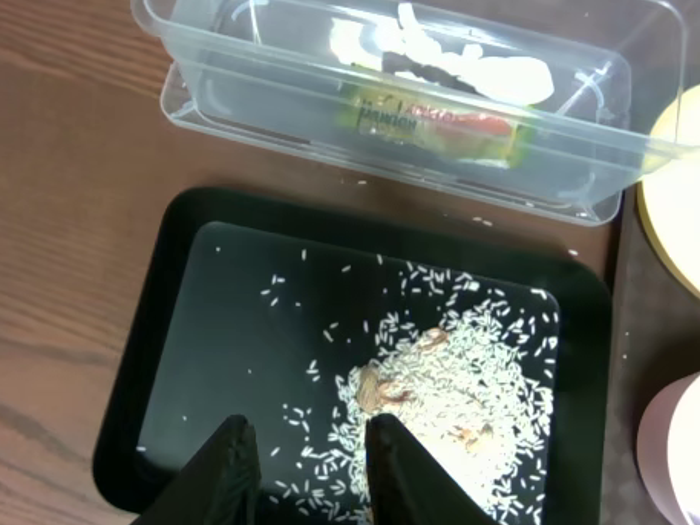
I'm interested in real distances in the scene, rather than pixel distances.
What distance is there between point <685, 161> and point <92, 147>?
36.2 centimetres
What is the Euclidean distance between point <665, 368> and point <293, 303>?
24.3 centimetres
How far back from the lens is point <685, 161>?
26.8 centimetres
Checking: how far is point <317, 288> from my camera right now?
32.7 centimetres
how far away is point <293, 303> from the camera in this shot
32.2 centimetres
